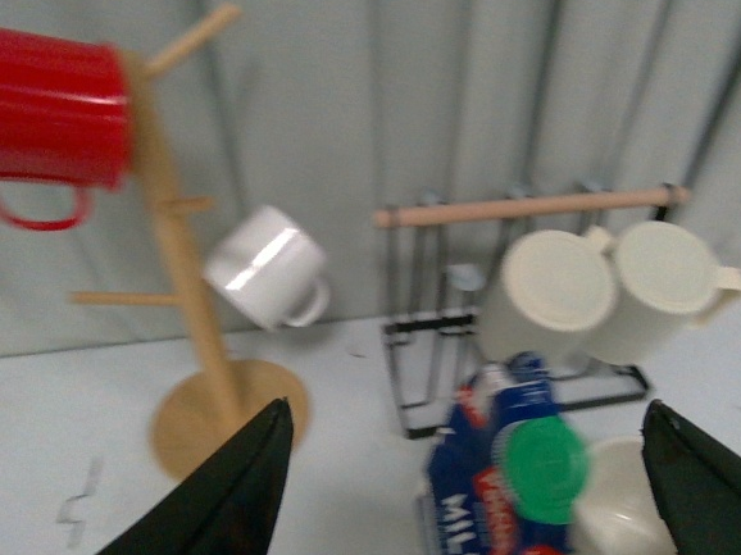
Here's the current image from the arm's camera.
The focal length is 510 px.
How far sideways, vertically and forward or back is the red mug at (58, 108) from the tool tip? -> left 156 millimetres, up 31 millimetres, forward 146 millimetres
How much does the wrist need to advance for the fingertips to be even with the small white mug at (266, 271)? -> roughly 225 millimetres
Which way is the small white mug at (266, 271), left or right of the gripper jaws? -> left
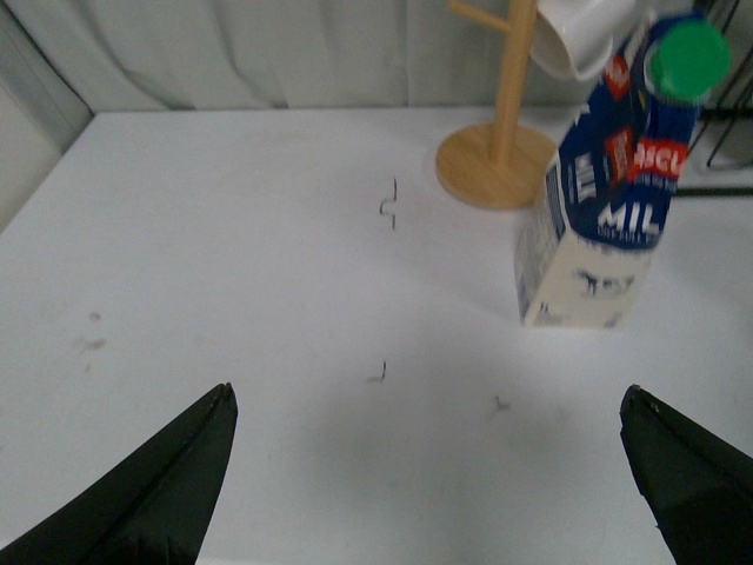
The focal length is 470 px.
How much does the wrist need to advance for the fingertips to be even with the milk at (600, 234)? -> roughly 157 millimetres
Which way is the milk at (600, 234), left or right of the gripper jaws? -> right
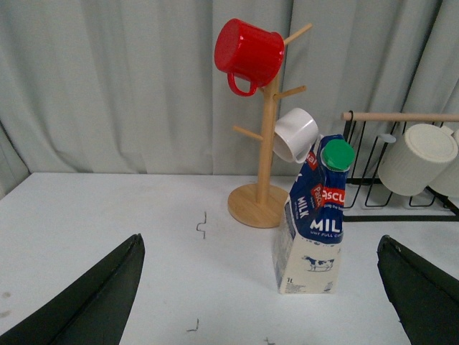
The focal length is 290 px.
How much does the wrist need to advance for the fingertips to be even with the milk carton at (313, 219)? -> roughly 158 millimetres
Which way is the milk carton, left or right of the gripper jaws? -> right
